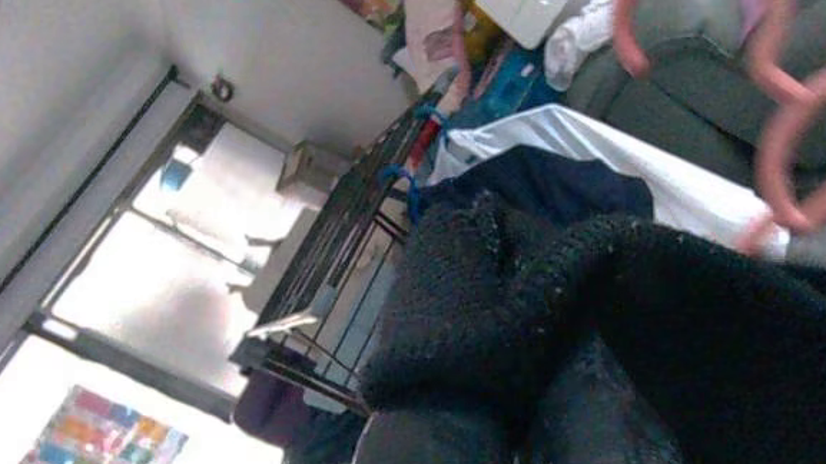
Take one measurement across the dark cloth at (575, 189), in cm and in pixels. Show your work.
True span ≈ 30.7 cm
Opposite edges: (459, 175), (651, 199)
Span in the image = √((651 − 459)² + (199 − 175)²) = 193 px
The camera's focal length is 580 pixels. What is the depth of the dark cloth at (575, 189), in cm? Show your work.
Depth = focal length × true span ÷ span in the image = 580 × 30.7 ÷ 193 = 92.3 cm
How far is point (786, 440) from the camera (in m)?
0.09
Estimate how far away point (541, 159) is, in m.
0.92
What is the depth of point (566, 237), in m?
0.07
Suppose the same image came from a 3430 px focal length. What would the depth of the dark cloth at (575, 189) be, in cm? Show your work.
Depth = focal length × true span ÷ span in the image = 3430 × 30.7 ÷ 193 = 545.6 cm
